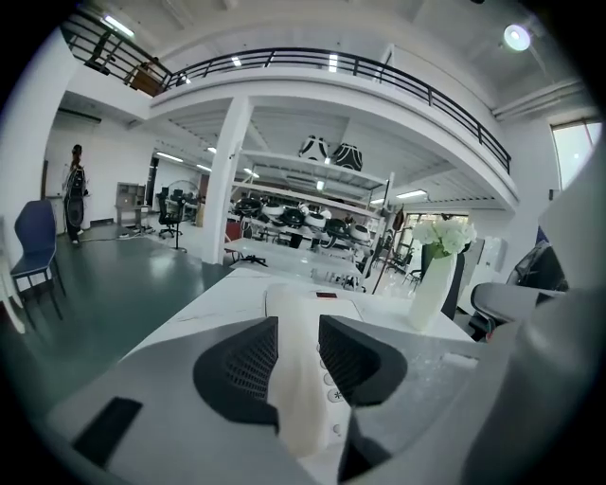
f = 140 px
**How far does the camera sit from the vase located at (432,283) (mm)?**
252 millimeters.

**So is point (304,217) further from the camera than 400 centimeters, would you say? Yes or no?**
No.

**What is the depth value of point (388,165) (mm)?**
2664 millimeters.

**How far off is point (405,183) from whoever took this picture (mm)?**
3000 millimeters.

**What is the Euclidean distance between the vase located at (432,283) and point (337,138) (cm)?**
303.1 centimeters.

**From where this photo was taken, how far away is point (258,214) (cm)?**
178.0 centimeters.

